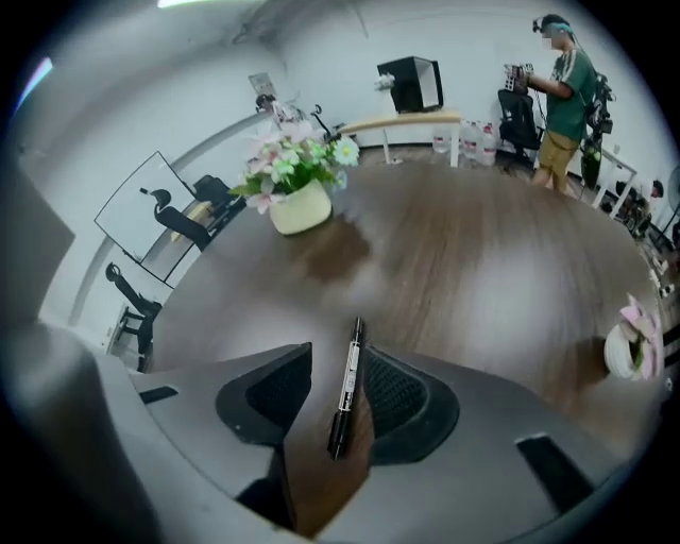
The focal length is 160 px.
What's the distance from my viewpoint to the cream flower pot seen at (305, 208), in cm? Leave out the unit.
28.2
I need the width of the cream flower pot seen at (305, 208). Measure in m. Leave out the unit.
0.073
